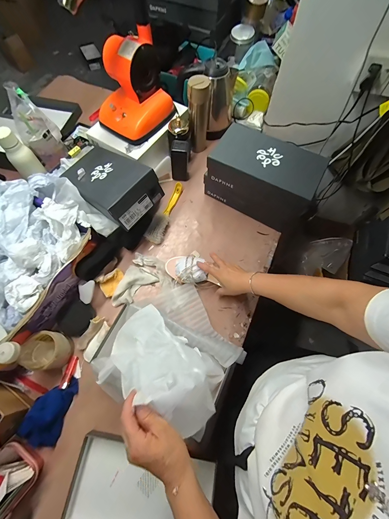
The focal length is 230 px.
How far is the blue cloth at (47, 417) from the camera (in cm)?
54.4
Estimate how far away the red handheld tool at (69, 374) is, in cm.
58.9
